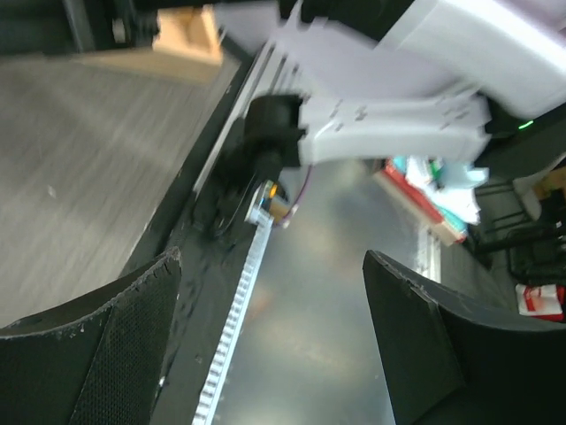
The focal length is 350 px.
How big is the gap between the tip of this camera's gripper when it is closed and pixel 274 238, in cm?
35.9

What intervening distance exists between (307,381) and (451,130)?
359 mm

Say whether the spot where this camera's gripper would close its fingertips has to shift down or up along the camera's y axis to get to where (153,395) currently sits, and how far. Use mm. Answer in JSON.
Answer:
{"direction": "down", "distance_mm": 43}

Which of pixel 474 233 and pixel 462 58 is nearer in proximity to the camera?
pixel 462 58

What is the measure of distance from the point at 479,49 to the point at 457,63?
0.69 inches

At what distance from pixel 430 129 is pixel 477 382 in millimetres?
329

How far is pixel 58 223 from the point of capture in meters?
0.337

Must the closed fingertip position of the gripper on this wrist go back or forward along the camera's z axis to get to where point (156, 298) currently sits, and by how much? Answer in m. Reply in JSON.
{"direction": "back", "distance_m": 0.031}

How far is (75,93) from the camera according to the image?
38.8 centimetres

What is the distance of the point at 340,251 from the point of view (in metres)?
0.593

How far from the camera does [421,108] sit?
14.43 inches

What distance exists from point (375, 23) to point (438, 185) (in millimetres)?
613

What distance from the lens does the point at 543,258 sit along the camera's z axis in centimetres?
315.2

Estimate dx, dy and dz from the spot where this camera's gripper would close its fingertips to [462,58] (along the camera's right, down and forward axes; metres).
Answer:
(0.145, -0.141, 0.123)

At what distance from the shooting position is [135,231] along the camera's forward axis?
1.258 ft

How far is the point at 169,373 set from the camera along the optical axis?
0.356 meters

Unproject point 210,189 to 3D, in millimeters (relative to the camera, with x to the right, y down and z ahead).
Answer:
(-95, -32, 451)

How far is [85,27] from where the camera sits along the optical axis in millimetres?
191

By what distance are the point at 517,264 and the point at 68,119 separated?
12.732 ft

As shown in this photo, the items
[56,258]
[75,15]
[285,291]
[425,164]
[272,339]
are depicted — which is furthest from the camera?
[425,164]

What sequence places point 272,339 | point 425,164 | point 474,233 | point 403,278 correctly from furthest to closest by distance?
point 474,233 → point 425,164 → point 272,339 → point 403,278

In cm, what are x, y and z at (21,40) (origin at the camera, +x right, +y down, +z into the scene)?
(-15.1, -10.0, 19.8)

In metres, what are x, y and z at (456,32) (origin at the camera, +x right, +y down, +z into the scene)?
(0.127, -0.134, 0.253)

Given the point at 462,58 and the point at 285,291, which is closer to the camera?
the point at 462,58

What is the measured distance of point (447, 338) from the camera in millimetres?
80

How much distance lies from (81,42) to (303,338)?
42.2 centimetres
